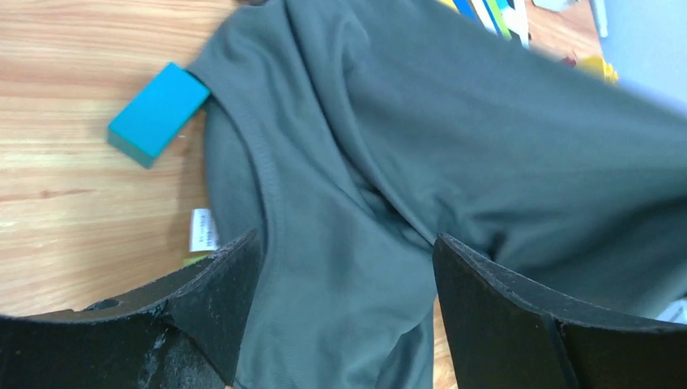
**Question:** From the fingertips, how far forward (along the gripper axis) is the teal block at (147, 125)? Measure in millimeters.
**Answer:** 57

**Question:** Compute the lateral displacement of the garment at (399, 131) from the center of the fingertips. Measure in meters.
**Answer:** right by 0.036

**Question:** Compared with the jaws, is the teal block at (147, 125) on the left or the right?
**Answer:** left

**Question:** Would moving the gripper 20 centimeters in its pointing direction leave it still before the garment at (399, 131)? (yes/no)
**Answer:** No.

